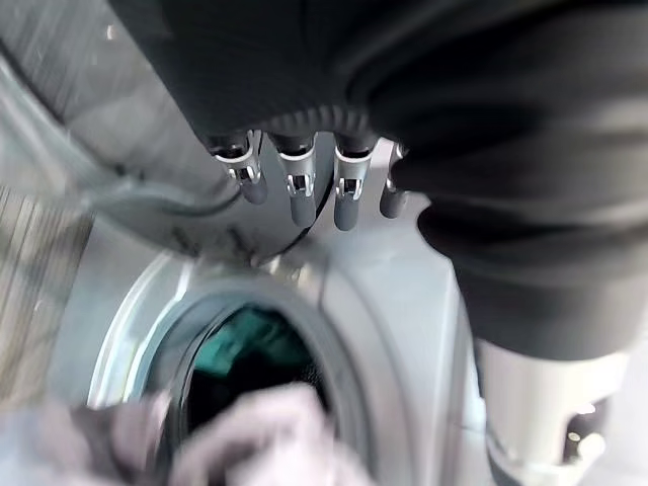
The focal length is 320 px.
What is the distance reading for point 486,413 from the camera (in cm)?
8.6

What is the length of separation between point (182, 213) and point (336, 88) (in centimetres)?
29.1

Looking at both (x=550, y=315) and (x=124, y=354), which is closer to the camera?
(x=550, y=315)

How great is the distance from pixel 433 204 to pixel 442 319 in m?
0.201

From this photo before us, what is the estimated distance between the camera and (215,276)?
0.388m

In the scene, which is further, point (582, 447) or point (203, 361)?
point (203, 361)

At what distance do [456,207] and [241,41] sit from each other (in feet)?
0.178

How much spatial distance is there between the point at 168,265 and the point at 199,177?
196 millimetres

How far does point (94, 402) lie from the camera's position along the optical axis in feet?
1.338

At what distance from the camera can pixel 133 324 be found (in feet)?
1.397

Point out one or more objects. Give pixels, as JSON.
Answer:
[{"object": "porthole", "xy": [249, 354]}]

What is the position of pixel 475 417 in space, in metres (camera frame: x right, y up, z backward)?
(0.107, -0.115, -0.232)

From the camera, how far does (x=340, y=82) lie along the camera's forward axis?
6.5 cm

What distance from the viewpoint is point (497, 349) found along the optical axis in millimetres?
72

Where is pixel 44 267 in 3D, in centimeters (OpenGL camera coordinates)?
(-47.9, -1.1, -52.6)

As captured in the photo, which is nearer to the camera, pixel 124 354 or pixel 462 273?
pixel 462 273

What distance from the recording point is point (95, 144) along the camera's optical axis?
26.1 centimetres

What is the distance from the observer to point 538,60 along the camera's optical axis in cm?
4.2
